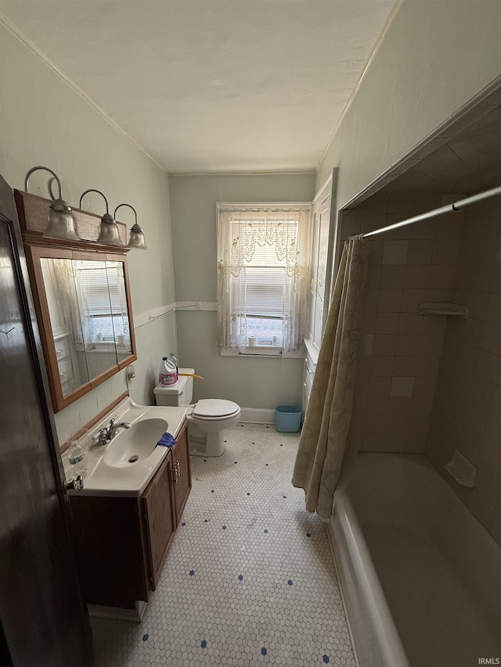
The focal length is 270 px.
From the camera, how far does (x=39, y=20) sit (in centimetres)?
97

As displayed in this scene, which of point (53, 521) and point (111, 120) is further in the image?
point (111, 120)

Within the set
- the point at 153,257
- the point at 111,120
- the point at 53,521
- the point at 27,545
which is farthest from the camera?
the point at 153,257

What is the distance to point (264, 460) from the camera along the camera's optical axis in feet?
7.89

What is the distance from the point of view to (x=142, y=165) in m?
2.05

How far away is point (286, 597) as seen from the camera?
4.63 ft

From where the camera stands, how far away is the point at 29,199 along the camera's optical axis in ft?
3.42

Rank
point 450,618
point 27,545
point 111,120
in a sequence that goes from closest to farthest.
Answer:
1. point 27,545
2. point 450,618
3. point 111,120

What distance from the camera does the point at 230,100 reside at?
1.43 metres

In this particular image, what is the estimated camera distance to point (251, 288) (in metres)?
2.70

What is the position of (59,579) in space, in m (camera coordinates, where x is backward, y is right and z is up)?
(-0.89, -0.63, -0.81)

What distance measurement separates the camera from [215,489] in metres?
2.08

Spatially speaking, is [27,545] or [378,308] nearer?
[27,545]

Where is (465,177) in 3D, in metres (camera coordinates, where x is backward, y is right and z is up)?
(-1.23, 0.98, 0.71)

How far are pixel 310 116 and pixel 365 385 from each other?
1.68 metres

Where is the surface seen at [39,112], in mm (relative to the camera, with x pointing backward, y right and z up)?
(-1135, -888, 933)

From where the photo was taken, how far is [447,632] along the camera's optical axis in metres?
1.17

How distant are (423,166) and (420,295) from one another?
0.81 metres

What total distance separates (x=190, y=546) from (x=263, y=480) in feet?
2.34

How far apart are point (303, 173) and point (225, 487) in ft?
9.13

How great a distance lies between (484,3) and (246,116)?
1343mm

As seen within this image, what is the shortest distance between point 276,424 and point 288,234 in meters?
1.92

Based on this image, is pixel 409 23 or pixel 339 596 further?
pixel 339 596
